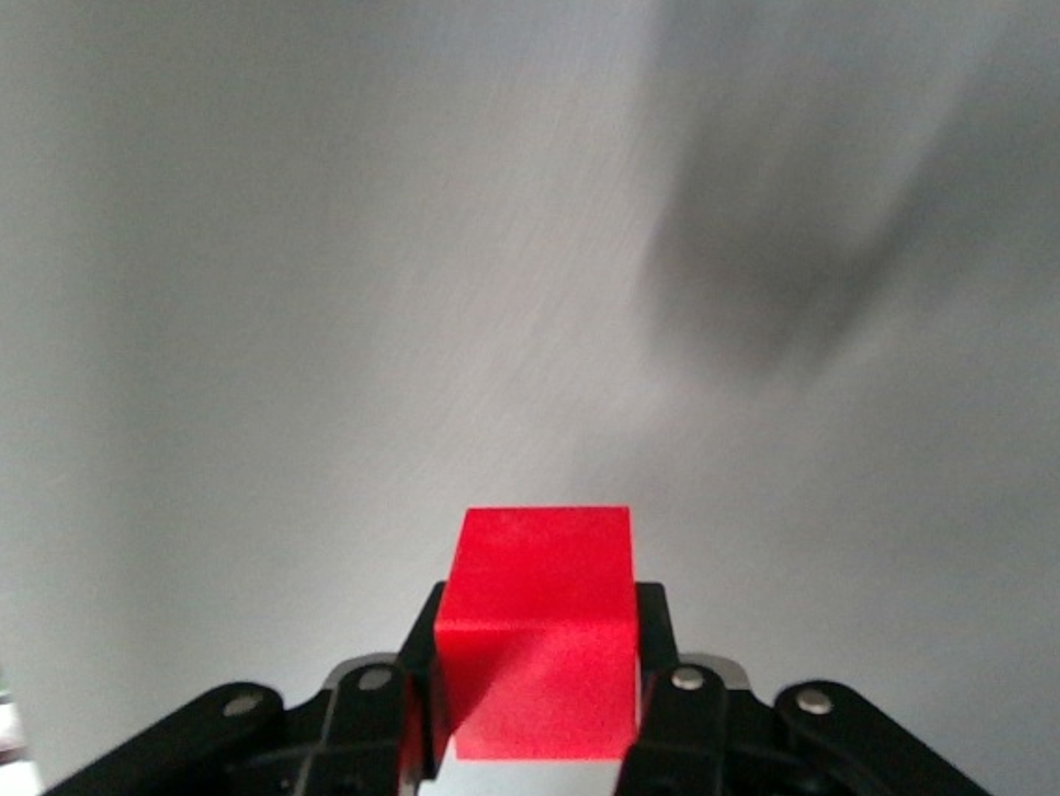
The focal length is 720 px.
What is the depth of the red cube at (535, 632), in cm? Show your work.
Physical span ~ 4.7 cm
Endpoints: (535, 509), (535, 759)
Span in pixels = 759 - 509 = 250 px
Distance = focal length * physical span / span in pixels = 720 * 4.7 / 250 = 13.5 cm
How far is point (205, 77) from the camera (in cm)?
19.1
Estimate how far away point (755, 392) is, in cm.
20.0
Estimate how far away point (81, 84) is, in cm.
20.2
